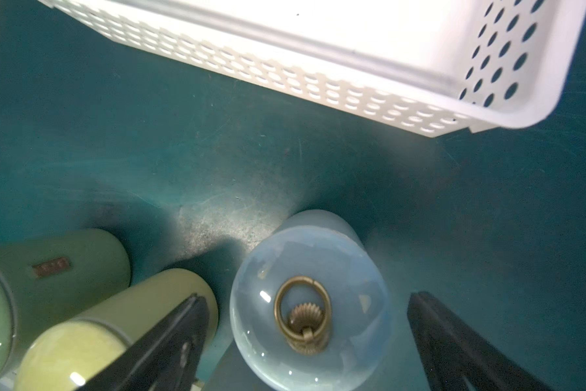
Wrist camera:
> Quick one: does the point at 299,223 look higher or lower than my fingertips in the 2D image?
higher
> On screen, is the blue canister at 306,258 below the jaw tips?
no
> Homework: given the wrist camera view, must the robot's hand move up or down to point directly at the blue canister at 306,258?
up
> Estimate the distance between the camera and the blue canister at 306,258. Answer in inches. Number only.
4
